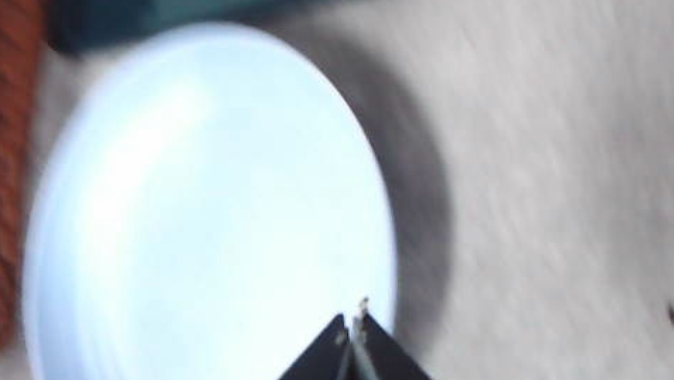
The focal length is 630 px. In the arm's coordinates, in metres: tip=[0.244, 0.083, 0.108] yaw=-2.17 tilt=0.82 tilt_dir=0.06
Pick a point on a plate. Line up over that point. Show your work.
Plate: at (210, 215)
Going straight down, the gripper lands at: (522, 365)
Gap right in the picture ≈ -0.136 m
Gap up in the picture ≈ 0.064 m
Picture right, in the arm's axes = (cos(yaw), sin(yaw)) = (cos(-2.17), sin(-2.17)) = (-0.564, -0.826)
Picture up, in the arm's axes = (-sin(yaw), cos(yaw)) = (0.826, -0.564)
Move = gap right × picture right + gap up × picture up = -0.136 × (-0.564, -0.826) + 0.064 × (0.826, -0.564) = (0.130, 0.076) m
Target = tip + move = (0.244, 0.083) + (0.130, 0.076) = (0.374, 0.159) m
Distance to move = √(0.130² + 0.076²) = 0.151 m
Lined up already (within 0.02 m)? 0.151 ≥ 0.02, so no
